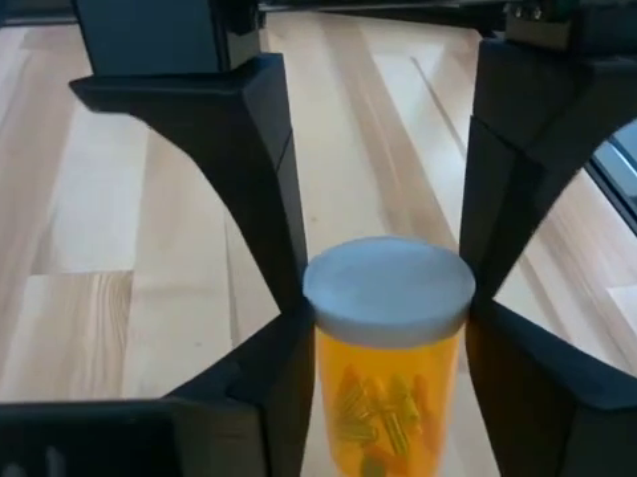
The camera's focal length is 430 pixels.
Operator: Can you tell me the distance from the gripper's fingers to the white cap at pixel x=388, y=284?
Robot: 0.3 in
